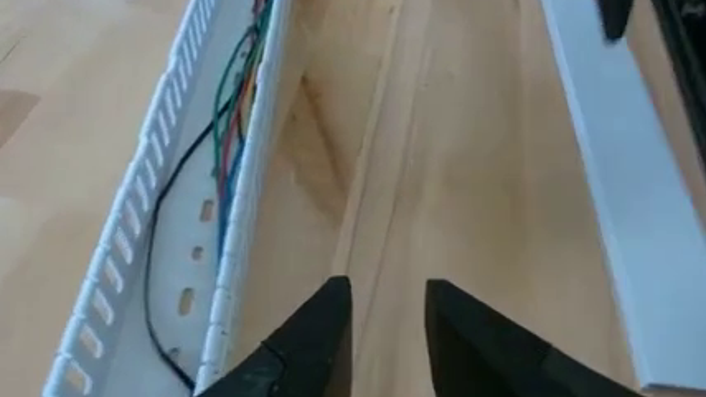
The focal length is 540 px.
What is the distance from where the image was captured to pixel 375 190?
0.28m

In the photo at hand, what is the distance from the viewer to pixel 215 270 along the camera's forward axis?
9.67 inches

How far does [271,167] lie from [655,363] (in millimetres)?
207

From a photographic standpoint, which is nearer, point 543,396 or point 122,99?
point 543,396

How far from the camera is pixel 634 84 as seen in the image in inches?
14.39

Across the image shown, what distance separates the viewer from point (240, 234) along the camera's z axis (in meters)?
0.22

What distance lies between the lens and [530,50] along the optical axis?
379 mm

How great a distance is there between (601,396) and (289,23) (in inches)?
13.68

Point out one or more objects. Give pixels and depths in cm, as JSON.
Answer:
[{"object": "cover strip", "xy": [634, 186], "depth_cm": 30.5}, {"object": "duct", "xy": [180, 203], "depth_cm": 26.7}]

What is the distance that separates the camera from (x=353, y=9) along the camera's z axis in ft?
1.28

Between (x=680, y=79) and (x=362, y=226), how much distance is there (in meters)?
0.27

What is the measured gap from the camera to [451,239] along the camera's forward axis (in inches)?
10.65

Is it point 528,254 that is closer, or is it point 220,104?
point 528,254

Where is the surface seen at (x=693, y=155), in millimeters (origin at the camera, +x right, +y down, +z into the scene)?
(207, -26, 328)

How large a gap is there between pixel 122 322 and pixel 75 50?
0.641 feet

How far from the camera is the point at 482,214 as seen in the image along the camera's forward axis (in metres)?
0.28

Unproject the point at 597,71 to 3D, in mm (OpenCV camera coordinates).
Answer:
(168, -87, 371)

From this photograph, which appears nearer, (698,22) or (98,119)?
(98,119)
